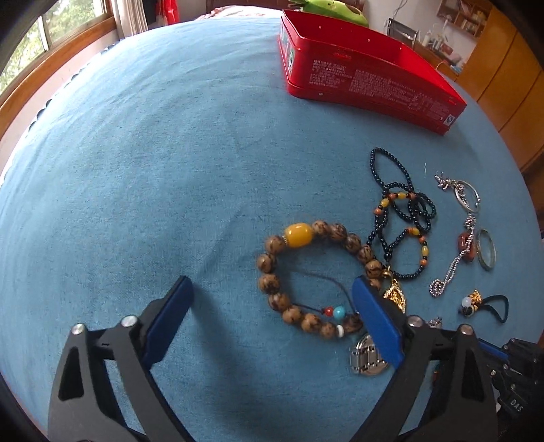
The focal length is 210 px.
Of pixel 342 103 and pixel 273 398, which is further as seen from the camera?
pixel 342 103

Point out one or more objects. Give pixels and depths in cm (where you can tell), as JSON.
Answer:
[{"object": "gold pendant", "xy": [394, 296]}, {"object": "black bead necklace", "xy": [397, 204]}, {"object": "brown wooden bead bracelet", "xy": [272, 269]}, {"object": "red tin box", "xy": [367, 71], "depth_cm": 15.0}]

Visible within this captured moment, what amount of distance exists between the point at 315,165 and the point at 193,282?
4.55 inches

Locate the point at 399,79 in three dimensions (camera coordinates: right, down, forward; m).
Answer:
(0.133, -0.152, 0.150)

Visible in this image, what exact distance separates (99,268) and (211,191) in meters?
0.098

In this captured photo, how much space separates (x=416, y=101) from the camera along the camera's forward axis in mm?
170

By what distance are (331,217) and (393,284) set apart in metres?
0.064

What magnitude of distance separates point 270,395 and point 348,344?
55mm

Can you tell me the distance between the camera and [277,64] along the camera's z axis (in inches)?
8.52

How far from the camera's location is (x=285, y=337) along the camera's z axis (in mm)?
105

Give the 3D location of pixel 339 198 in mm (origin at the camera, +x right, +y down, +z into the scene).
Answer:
(47, -18, 141)

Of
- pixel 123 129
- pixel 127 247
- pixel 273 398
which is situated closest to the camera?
pixel 273 398

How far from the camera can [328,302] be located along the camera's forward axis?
114 mm

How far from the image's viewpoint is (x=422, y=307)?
11.7cm

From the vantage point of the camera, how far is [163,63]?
21.3 centimetres

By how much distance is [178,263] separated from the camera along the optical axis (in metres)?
0.113

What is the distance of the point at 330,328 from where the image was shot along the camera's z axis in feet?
0.335
